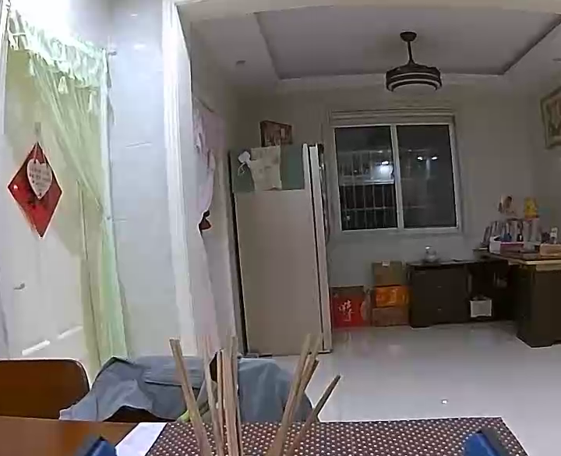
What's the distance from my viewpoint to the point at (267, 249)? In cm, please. 392.1 centimeters
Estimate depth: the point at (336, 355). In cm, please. 385.5 centimeters
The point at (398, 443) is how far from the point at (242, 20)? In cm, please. 318.0 centimeters
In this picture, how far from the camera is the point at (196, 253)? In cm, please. 266.7 centimeters
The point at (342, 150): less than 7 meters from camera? yes
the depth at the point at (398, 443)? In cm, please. 68.8 centimeters
